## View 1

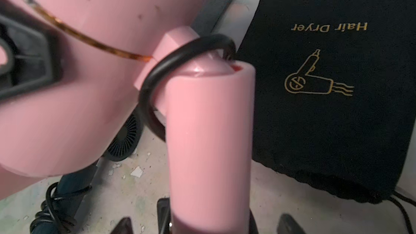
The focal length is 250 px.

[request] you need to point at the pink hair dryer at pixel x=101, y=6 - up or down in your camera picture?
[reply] Up.
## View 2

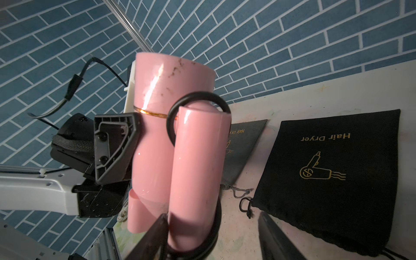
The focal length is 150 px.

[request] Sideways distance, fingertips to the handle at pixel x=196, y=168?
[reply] 0.3 inches left.
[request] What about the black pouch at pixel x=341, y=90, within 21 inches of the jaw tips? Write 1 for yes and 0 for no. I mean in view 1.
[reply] 1
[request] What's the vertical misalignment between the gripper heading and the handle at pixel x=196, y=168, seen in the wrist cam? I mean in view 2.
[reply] 1.3 inches up.
